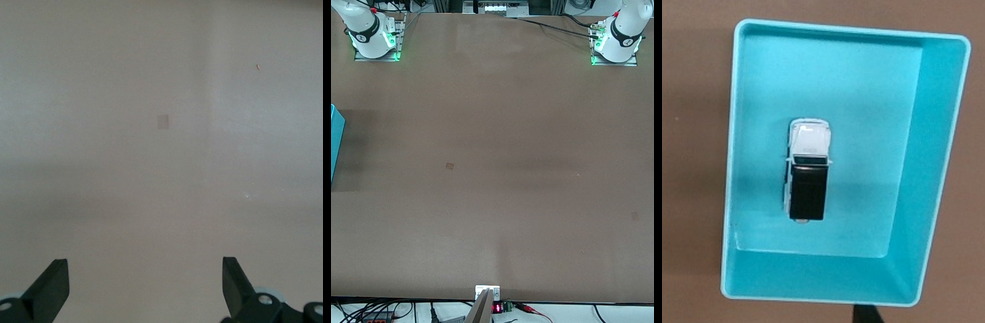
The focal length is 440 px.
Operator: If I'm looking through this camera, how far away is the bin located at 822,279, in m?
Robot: Measured from the camera, the bin located at 822,279 is 0.580 m away.
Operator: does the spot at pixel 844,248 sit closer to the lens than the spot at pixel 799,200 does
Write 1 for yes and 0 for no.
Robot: 0
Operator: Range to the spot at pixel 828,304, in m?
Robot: The z-distance from the camera to the spot at pixel 828,304 is 0.662 m.
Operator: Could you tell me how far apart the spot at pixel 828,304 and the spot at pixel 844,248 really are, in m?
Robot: The 3D distance between the spot at pixel 828,304 and the spot at pixel 844,248 comes to 0.094 m.
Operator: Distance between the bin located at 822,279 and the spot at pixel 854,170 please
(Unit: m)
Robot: The vector from the bin located at 822,279 to the spot at pixel 854,170 has a length of 0.148 m.
